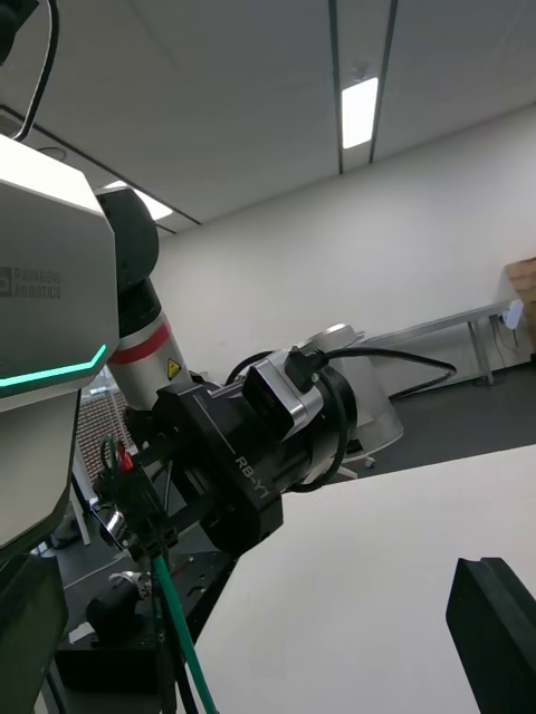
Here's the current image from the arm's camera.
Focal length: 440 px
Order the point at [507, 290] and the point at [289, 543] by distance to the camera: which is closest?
the point at [289, 543]
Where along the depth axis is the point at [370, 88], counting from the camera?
3.35 metres
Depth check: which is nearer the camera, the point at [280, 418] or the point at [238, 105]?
the point at [280, 418]
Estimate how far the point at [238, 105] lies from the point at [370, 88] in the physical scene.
1.04 metres
